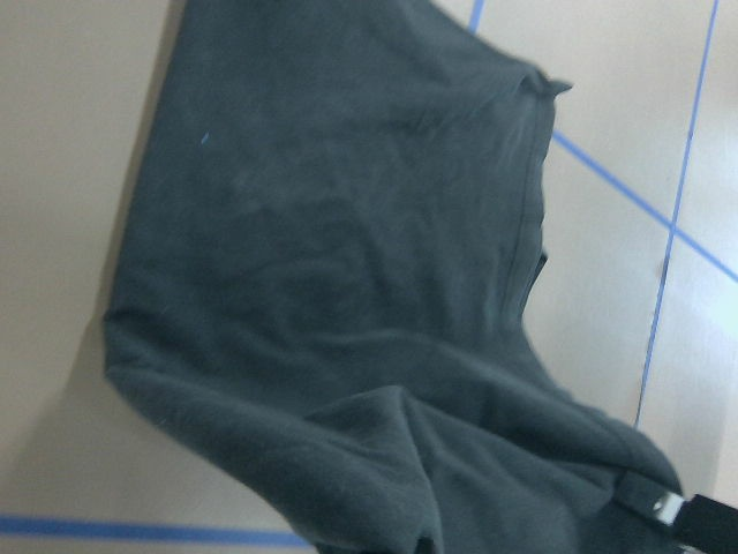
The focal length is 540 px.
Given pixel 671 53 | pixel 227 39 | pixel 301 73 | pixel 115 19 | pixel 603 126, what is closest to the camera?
pixel 115 19

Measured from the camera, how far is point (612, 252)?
2.090 feet

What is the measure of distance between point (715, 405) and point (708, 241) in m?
0.241

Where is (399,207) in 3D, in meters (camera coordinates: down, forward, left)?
(-0.060, 0.437, -0.024)

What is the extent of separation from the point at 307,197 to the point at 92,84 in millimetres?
147

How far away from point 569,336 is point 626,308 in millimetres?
121

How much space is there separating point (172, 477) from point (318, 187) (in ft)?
0.706

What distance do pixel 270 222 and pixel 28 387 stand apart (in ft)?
0.561

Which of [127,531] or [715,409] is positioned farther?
[715,409]

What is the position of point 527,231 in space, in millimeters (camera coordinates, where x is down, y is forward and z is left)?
(-47, 517, -152)

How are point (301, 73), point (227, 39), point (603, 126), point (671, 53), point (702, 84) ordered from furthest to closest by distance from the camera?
1. point (702, 84)
2. point (671, 53)
3. point (603, 126)
4. point (301, 73)
5. point (227, 39)

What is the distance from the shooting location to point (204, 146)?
1.124ft

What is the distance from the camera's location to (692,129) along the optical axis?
29.05 inches

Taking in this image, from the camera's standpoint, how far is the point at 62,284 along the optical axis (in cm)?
29.9

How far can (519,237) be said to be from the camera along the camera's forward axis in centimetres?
51.4

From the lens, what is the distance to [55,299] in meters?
0.297

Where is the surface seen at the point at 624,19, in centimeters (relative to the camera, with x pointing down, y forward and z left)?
(-31.2, 63.9, -30.5)

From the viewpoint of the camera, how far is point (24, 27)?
0.938 ft

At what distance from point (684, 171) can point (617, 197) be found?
0.548 ft

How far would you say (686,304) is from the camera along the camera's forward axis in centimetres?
74.1

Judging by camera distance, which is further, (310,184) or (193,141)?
(310,184)

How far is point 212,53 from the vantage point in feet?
1.129

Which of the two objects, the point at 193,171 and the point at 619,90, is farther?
the point at 619,90
